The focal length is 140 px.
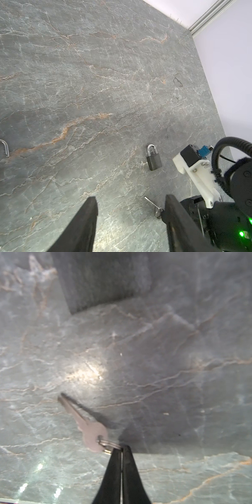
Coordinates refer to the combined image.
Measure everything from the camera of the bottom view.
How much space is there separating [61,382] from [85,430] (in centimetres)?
3.7

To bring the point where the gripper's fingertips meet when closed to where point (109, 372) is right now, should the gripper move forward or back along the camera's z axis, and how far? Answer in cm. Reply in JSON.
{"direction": "back", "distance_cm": 2.1}

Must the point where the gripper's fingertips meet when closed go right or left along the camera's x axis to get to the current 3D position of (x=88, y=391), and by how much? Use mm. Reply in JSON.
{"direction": "left", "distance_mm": 17}

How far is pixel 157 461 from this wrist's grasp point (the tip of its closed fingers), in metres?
0.03

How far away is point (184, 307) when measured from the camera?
0.06 m

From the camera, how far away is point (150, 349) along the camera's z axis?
0.07 meters

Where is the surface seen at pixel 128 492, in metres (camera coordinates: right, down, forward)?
(0.001, 0.045, 0.062)

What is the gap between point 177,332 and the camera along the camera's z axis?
0.06m

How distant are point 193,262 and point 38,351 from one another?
0.260 feet

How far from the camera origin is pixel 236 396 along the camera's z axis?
7.2 centimetres

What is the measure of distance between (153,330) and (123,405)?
43 mm

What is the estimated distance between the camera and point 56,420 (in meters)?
0.10

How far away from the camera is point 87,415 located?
91mm

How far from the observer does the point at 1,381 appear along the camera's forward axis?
87 millimetres

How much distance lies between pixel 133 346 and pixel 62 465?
117 millimetres

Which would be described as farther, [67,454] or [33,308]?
[67,454]

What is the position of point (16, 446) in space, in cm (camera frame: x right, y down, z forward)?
(-9.2, 5.4, 11.7)

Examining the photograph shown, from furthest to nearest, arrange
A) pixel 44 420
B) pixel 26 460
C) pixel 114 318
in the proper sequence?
pixel 26 460 → pixel 44 420 → pixel 114 318

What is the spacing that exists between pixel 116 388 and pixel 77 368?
24 millimetres

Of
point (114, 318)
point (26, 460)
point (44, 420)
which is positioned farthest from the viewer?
point (26, 460)

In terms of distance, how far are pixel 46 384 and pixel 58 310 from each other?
42 millimetres

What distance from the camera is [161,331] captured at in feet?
0.20

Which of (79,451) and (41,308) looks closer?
(41,308)

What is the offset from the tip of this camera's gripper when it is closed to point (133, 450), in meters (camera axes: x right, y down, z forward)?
(0.010, 0.000, 0.005)

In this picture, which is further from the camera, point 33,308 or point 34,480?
point 34,480

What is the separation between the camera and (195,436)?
0.287 ft

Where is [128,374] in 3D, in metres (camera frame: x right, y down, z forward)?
(0.001, -0.002, 0.074)
